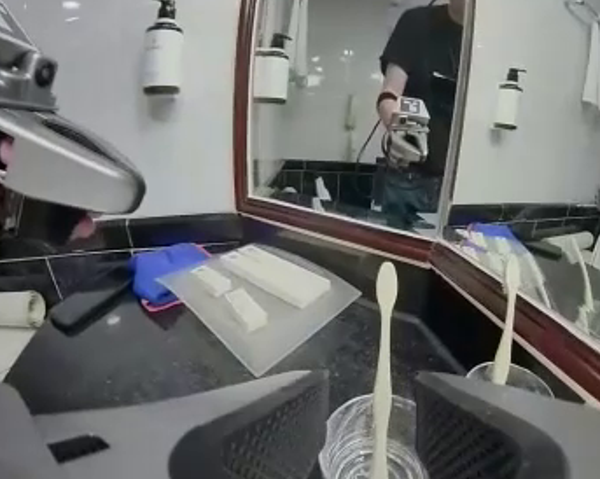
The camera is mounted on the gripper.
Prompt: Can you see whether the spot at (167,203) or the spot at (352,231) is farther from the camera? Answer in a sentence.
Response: The spot at (167,203) is deeper.

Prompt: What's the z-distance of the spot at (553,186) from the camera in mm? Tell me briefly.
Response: About 662 millimetres.

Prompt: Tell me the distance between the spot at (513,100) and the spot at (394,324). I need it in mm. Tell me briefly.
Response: Roughly 621 millimetres.

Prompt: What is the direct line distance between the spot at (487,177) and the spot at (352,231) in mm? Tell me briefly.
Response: Approximately 520 millimetres.

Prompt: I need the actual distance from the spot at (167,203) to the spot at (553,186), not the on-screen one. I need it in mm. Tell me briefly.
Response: Around 1183 millimetres.

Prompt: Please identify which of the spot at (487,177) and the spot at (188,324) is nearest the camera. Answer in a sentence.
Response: The spot at (188,324) is closer.

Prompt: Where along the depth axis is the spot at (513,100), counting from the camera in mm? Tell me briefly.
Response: Approximately 465 millimetres.

